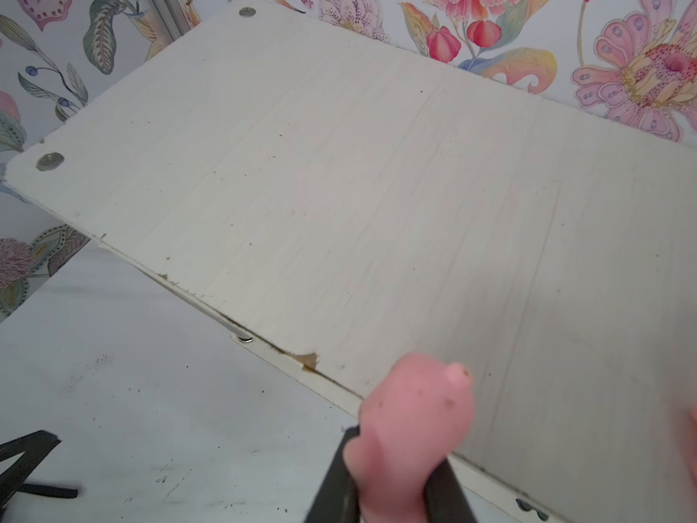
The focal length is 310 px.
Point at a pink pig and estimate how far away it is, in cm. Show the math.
Location: (415, 413)
Edges: (360, 428), (445, 457)
Size in pixels = √((445 - 360)² + (457 - 428)²) = 90 px
True size ≈ 2.1 cm
Depth = focal length · true size / size in pixels = 310 · 2.1 / 90 = 7.2 cm
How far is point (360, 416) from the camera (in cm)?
8.2
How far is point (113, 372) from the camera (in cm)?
45.0
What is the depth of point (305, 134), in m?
0.18
